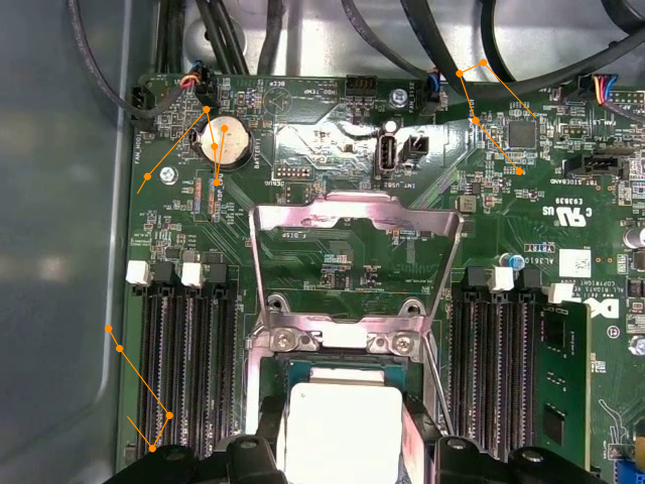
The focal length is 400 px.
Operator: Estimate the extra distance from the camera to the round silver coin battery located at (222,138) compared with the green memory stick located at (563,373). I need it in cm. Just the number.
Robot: 2.1
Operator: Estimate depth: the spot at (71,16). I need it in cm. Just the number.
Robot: 12.8
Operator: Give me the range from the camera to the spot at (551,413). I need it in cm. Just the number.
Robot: 14.5
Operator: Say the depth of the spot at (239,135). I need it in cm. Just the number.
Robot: 16.1
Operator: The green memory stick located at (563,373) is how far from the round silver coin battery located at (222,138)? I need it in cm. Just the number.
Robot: 15.4
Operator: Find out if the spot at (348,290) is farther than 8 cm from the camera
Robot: yes
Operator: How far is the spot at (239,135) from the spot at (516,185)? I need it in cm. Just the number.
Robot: 11.5
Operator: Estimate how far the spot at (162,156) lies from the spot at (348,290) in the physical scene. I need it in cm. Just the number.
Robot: 9.6
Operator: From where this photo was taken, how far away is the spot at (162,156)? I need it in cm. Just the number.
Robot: 16.6
